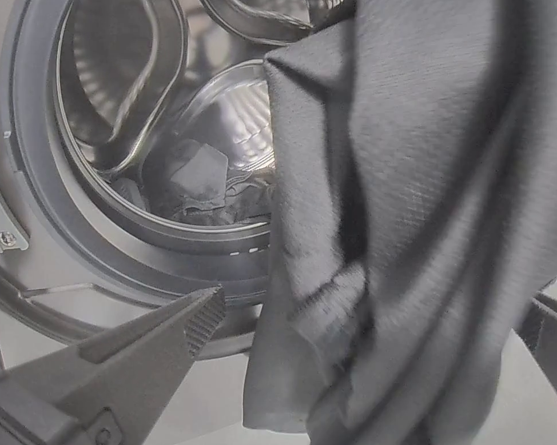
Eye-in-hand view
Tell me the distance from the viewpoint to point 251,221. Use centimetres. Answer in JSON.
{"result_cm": 32.7}
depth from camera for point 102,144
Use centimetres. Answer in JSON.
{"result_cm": 41.3}
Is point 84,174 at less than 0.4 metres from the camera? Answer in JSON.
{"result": true}
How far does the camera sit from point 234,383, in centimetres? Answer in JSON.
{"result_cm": 33.7}
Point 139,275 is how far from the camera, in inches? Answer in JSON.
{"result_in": 8.0}
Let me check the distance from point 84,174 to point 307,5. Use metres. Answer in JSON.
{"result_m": 0.416}
